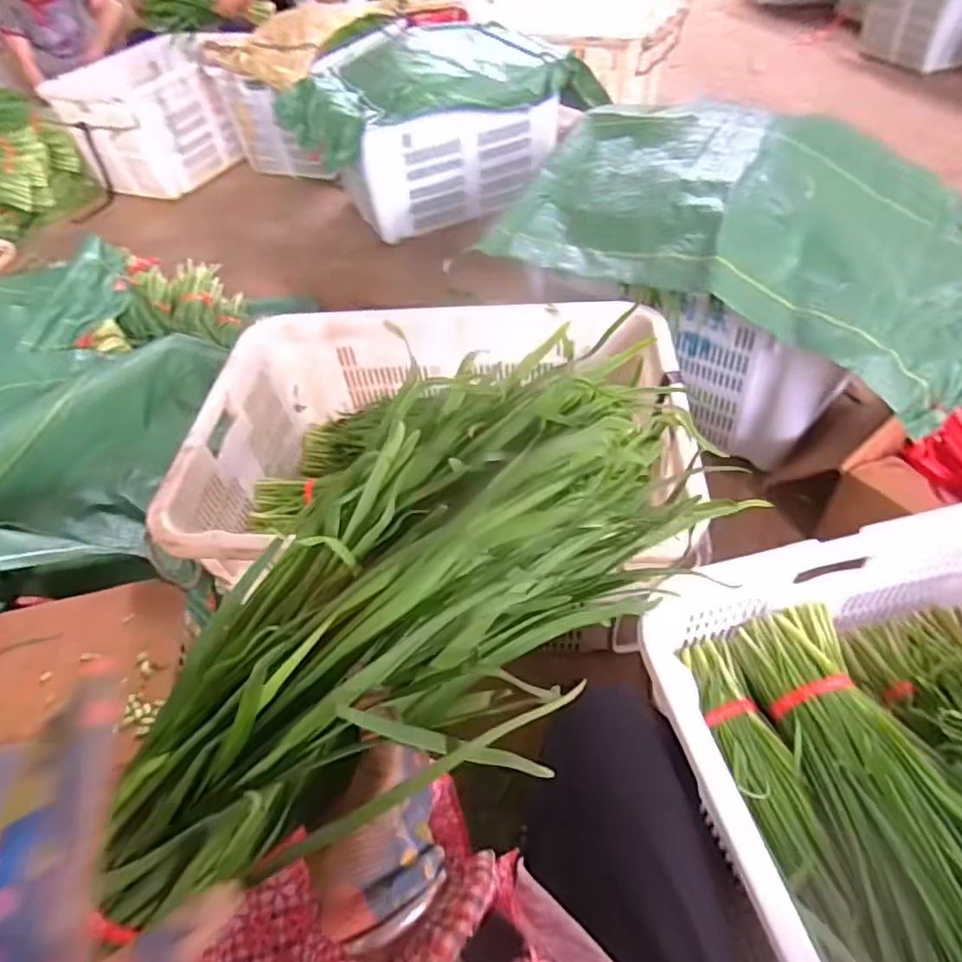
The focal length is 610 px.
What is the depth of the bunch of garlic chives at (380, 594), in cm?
35.1
